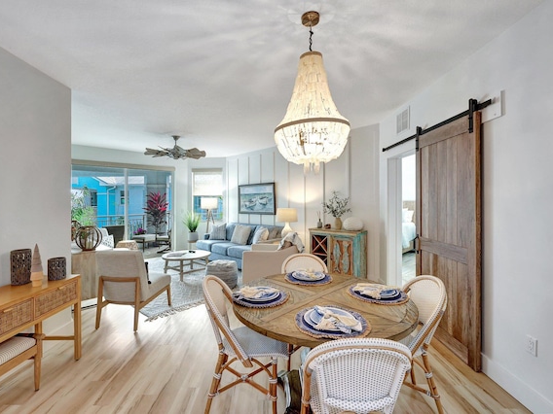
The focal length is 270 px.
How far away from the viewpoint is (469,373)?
2248 mm

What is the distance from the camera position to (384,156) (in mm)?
4166

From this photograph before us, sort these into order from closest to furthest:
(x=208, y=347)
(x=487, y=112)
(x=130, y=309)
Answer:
(x=487, y=112), (x=208, y=347), (x=130, y=309)

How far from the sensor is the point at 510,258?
2038mm

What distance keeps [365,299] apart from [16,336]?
250 cm

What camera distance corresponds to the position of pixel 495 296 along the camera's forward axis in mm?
2173

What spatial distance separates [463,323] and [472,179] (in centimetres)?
124

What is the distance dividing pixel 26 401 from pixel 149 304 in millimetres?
1792

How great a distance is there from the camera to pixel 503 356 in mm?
2085

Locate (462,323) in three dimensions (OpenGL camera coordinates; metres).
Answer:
(1.61, -1.01, -2.41)

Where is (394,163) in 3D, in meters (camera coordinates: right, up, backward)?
(1.73, 0.64, -4.05)

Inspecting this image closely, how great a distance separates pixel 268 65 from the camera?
2.43 meters

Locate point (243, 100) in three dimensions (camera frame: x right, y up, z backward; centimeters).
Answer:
(-40, 130, -328)

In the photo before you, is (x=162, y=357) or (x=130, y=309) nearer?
(x=162, y=357)

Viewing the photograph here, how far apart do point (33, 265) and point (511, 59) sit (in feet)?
12.8

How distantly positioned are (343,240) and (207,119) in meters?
2.85

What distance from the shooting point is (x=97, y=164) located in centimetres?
584

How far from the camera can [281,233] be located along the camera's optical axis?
5.62 metres

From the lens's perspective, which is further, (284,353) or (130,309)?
(130,309)

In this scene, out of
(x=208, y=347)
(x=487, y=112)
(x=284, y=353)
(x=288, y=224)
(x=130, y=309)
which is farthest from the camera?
(x=288, y=224)

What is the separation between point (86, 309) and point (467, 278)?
169 inches

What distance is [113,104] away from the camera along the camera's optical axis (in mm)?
3309
